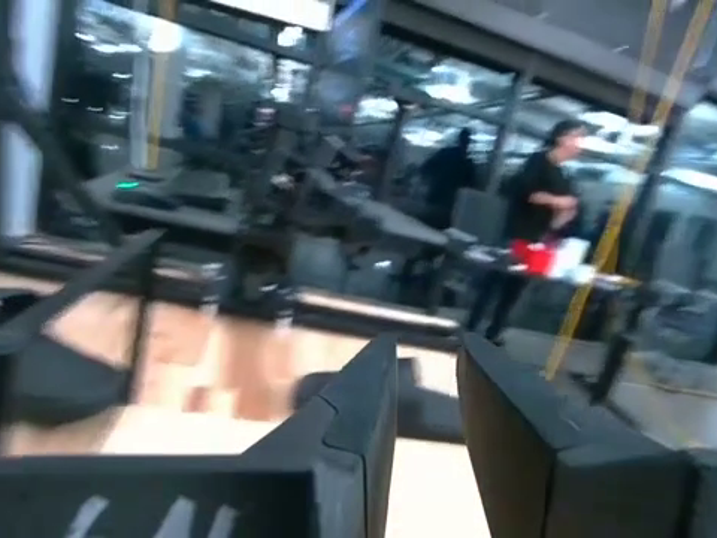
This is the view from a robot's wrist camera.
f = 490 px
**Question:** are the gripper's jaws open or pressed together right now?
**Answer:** slightly open

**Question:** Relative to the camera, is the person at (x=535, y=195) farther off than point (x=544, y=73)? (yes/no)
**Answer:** No.

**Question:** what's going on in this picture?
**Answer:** it's a blurry, tilted view past a dark gripper at a pale work surface, with someone in dark clothes standing near something red and white in a room with big glass panels behind.

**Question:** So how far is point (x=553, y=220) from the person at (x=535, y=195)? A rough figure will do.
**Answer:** 0.2m.

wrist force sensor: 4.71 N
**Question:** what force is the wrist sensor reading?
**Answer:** the wrist force sensor reads 4.71 N.

